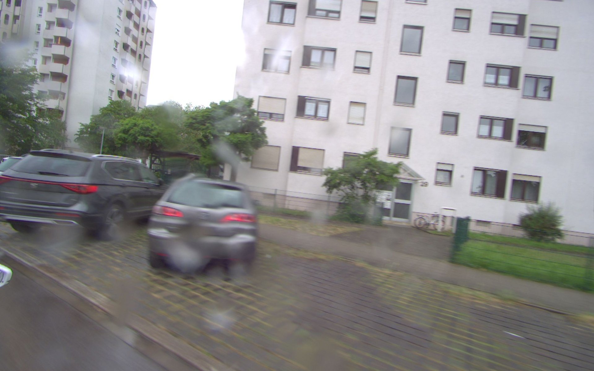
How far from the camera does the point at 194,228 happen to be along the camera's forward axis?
4313 millimetres

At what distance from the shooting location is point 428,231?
14545 mm

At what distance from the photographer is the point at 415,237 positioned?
38.7 ft

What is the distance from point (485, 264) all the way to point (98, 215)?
8360 millimetres

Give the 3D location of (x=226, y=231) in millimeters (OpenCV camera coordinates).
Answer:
(-1048, 530, 4464)

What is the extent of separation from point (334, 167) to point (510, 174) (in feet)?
33.0

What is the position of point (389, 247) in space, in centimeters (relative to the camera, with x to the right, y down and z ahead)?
(266, 149, 885)

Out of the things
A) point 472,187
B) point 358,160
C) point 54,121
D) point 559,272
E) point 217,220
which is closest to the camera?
point 217,220

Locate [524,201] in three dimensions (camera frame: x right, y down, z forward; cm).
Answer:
(1289, 43, 1740)

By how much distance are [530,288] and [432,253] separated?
110 inches

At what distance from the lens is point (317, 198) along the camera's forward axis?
17115 mm

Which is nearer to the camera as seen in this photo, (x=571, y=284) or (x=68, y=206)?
(x=68, y=206)

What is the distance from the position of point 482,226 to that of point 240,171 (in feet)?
45.9

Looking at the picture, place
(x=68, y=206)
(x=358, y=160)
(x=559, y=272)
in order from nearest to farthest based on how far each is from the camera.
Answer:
(x=68, y=206)
(x=559, y=272)
(x=358, y=160)

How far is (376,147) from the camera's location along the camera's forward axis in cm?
1690

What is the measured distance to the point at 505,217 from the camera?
17.4m

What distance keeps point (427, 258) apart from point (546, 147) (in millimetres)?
14868

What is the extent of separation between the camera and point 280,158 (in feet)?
59.1

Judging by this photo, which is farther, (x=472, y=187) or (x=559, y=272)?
(x=472, y=187)

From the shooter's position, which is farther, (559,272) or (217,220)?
(559,272)

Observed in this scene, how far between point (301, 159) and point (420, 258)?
34.6 feet

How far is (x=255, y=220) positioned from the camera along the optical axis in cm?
477

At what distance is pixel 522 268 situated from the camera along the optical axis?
283 inches
